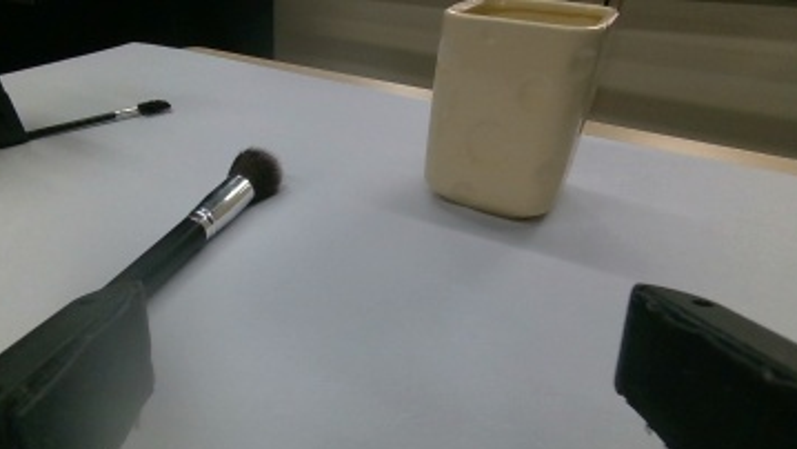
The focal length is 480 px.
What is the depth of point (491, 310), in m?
0.228
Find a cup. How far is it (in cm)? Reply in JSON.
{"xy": [520, 45], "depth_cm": 23.6}
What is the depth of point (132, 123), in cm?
42.2
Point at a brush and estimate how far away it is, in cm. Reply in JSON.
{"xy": [251, 183], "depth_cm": 29.9}
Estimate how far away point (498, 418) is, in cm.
18.0
